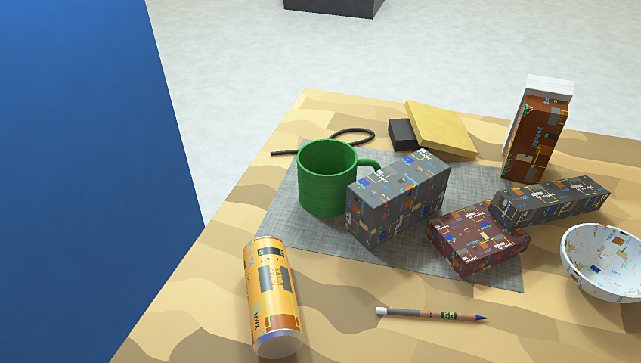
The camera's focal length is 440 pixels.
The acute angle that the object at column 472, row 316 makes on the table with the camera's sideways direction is 5 degrees.
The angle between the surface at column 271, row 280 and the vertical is 84 degrees.
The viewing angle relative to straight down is 49 degrees.
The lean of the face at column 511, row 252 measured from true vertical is 0 degrees.
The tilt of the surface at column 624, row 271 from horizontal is 45 degrees.
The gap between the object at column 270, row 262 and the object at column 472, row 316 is 3.6 inches.
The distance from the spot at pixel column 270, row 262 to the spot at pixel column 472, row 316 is 9.3 inches.
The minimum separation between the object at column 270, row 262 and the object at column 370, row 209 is 3.7 inches.
